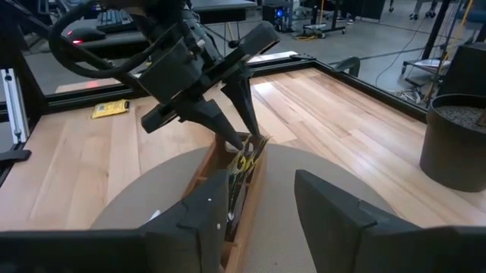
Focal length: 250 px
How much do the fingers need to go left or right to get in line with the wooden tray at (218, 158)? Left 0.043 m
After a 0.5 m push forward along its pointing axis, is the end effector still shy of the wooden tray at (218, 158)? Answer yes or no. No
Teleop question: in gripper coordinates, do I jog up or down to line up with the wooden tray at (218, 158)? Down
